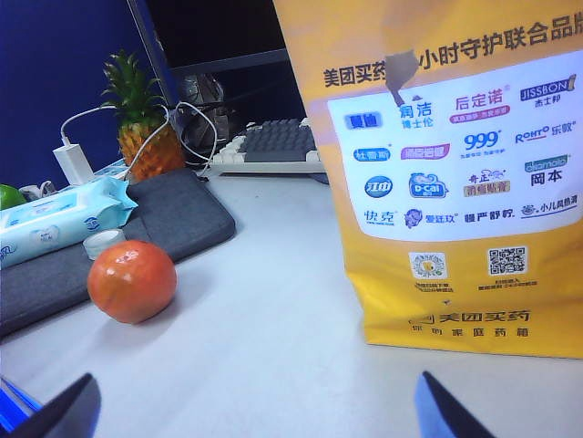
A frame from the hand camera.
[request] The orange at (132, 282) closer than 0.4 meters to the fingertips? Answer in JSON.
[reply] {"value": true}
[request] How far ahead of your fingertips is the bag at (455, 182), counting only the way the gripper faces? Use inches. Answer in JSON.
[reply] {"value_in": 5.1}
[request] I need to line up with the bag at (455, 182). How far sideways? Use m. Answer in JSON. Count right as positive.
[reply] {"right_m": 0.087}
